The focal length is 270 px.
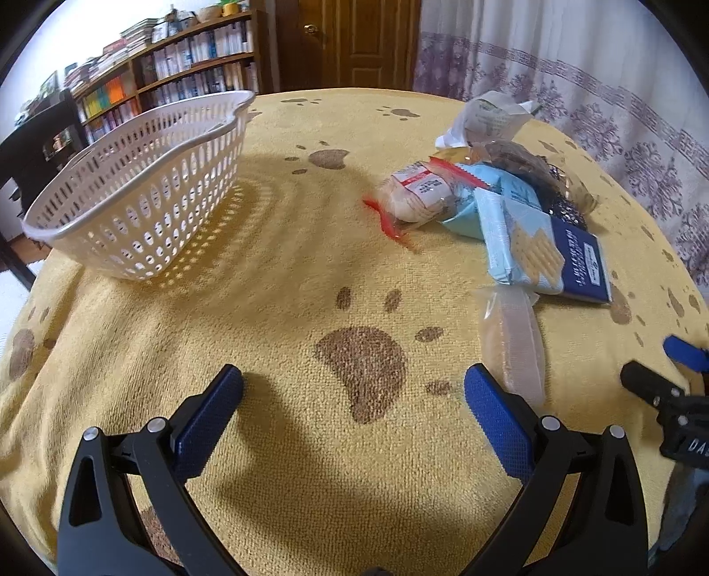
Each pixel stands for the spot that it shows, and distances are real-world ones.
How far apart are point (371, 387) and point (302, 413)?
3.2cm

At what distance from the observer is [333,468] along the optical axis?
0.091 meters

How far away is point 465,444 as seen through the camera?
96 millimetres

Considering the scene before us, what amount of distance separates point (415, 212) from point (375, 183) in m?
0.070

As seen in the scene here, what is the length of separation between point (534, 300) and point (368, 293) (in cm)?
9.4

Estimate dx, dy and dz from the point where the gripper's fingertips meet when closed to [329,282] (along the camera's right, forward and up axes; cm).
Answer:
(-1.2, 1.7, 3.9)

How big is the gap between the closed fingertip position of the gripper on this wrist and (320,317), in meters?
0.026

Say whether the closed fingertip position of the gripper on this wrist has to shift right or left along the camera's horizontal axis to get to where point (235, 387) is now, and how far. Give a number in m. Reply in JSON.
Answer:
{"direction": "left", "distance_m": 0.048}

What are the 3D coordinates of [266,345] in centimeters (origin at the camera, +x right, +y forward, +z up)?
(-4.0, 12.4, -2.6)

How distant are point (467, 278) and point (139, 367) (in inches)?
7.54

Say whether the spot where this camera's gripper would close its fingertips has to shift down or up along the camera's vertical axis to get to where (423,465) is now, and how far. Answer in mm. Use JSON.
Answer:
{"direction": "down", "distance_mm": 37}

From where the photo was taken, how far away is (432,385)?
114 mm

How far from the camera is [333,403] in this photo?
0.357ft

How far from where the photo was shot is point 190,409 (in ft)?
0.239

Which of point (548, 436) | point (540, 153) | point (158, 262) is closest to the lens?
point (548, 436)

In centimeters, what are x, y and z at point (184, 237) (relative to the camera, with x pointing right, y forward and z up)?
(-10.0, 13.9, 3.2)

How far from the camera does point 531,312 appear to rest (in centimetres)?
12.0

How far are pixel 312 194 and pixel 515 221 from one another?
5.62 inches

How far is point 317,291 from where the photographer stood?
5.65 inches

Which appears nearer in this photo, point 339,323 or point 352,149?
point 339,323

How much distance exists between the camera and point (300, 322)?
13.2cm

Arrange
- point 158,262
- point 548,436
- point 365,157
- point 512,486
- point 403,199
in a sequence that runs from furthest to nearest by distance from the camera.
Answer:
point 365,157 → point 403,199 → point 158,262 → point 512,486 → point 548,436

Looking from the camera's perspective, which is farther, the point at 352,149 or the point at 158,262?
the point at 352,149

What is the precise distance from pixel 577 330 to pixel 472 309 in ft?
0.264

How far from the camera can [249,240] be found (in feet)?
0.544

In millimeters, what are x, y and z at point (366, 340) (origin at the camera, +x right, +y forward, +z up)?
(7, 127, -24)
